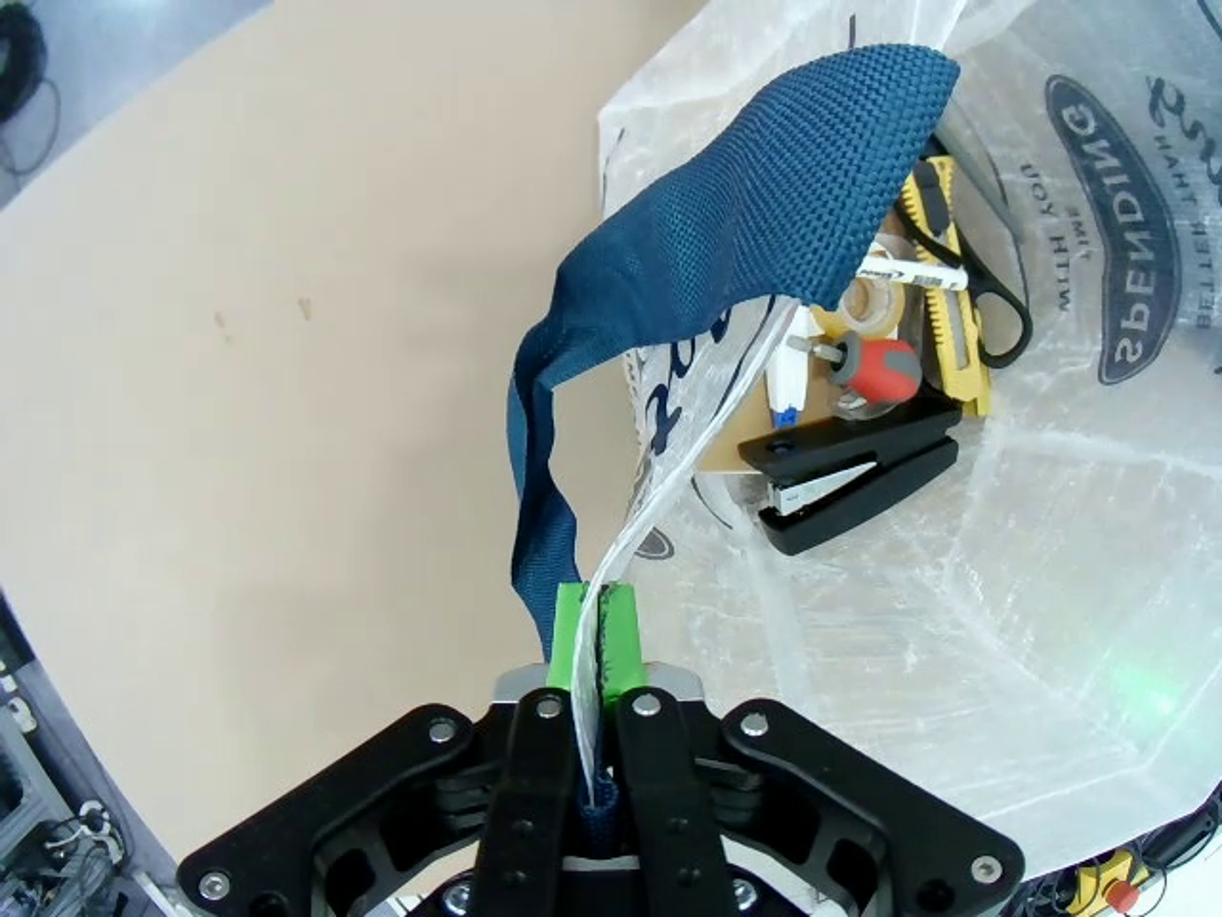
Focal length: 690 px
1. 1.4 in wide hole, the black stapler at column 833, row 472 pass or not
No.
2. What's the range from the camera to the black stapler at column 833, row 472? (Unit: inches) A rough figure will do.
I'd say 13 in.
